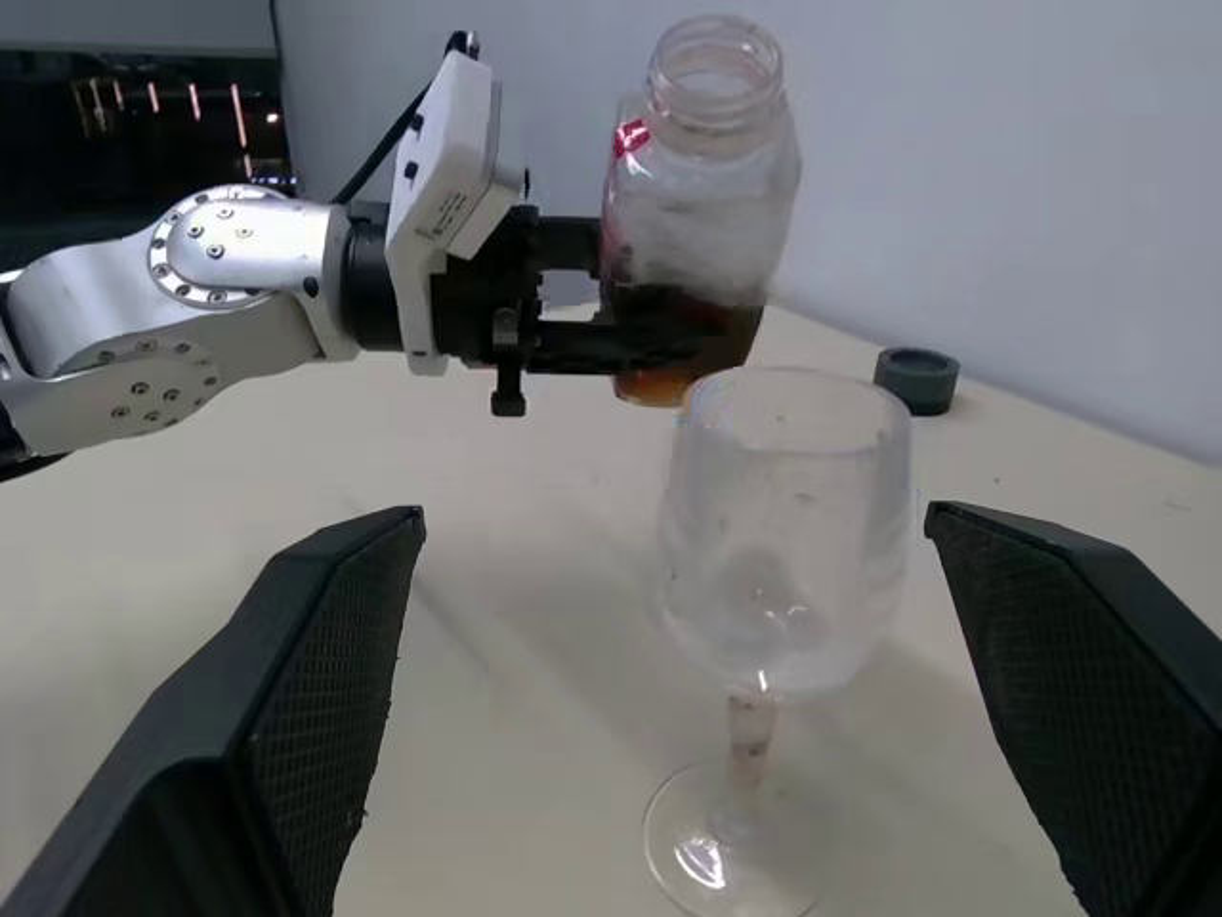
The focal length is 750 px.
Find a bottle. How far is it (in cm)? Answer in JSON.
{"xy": [705, 203], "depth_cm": 22.6}
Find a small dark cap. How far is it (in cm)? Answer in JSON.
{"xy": [919, 375], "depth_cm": 53.4}
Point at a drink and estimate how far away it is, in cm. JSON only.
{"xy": [722, 333], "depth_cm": 26.7}
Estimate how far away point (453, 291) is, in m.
0.25
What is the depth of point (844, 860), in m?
0.26
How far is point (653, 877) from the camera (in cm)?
25.7
